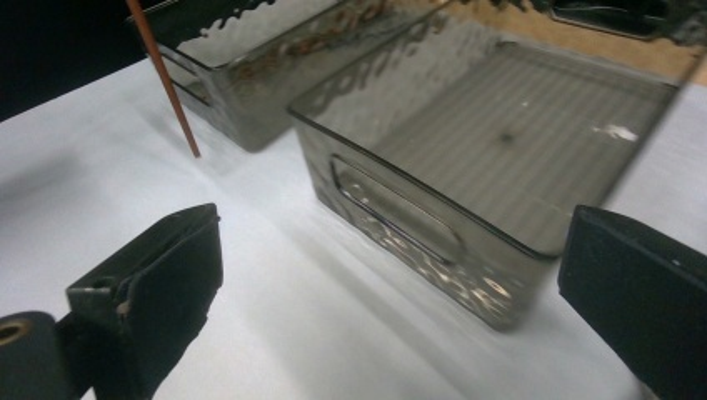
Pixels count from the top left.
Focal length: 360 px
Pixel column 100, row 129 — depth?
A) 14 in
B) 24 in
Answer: A)
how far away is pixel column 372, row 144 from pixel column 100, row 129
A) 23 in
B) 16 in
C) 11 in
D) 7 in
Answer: C)
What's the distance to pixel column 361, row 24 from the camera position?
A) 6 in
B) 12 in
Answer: B)
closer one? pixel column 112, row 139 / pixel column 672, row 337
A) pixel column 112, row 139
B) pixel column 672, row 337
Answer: B)
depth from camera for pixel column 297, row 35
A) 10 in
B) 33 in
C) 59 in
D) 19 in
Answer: A)
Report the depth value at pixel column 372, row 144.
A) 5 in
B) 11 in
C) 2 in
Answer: B)
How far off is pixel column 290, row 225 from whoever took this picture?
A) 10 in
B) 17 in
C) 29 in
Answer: A)
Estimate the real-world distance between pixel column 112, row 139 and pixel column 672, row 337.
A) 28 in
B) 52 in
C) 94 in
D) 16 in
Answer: D)
